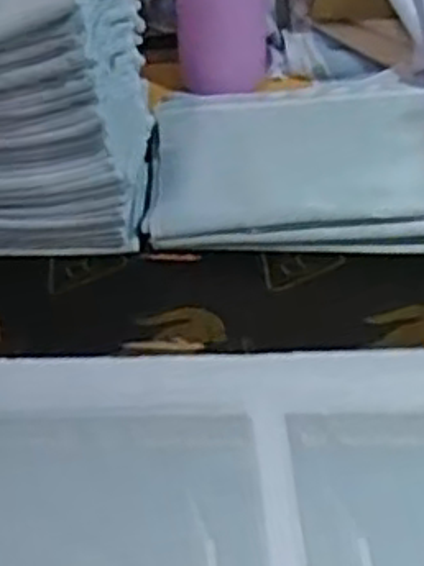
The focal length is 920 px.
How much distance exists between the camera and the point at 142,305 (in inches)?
32.16

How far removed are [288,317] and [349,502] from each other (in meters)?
0.187

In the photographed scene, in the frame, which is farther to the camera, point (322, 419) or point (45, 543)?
point (322, 419)

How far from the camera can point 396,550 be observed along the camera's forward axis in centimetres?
66.1

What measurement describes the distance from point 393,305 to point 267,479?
209 millimetres

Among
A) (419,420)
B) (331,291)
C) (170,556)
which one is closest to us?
(170,556)

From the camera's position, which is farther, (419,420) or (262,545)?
(419,420)

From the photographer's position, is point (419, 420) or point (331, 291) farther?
point (331, 291)

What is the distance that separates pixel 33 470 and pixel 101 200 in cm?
24.2

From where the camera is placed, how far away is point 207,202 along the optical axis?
845 millimetres

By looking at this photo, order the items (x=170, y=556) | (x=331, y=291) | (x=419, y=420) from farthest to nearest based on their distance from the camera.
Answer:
(x=331, y=291) > (x=419, y=420) > (x=170, y=556)

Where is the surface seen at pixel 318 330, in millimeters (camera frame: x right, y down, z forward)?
(90, 41, 803)

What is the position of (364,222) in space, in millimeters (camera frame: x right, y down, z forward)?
(133, -53, 839)

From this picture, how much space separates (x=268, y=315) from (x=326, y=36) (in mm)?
342

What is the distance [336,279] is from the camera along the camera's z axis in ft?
2.746

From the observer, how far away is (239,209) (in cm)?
84.3

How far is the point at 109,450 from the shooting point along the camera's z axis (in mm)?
709

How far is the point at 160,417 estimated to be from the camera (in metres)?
0.732

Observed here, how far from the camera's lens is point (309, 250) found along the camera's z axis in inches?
33.69

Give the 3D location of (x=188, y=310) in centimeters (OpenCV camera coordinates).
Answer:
(-2.1, 2.5, 81.3)

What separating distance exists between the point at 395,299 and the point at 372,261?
48mm

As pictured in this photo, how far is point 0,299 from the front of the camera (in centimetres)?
82.7

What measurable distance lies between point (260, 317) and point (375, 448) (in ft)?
0.520
